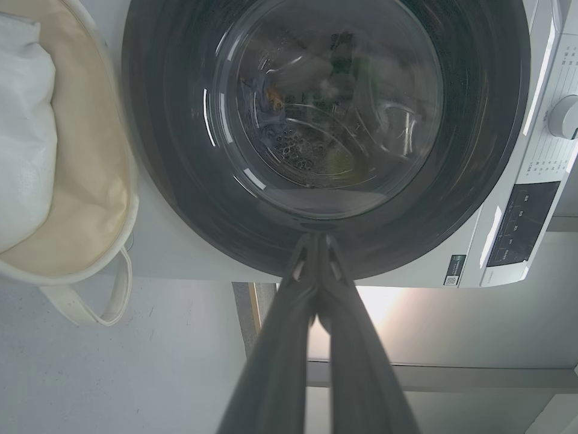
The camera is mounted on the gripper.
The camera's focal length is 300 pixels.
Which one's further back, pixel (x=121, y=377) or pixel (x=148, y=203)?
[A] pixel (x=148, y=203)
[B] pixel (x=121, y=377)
B
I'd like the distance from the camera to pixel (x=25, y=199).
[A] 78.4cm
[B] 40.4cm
B
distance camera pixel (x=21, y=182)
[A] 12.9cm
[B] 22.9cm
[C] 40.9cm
C
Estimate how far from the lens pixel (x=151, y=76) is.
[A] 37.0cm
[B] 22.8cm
A
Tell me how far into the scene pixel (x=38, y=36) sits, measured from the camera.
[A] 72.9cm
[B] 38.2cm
B
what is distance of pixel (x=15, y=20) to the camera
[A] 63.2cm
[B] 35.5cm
B
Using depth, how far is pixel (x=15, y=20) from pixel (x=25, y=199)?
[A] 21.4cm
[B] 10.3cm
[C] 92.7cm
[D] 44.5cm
A
